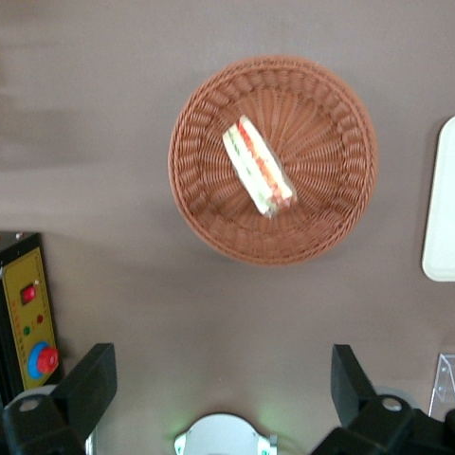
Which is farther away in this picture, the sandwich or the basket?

The basket.

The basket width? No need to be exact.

0.29 meters.

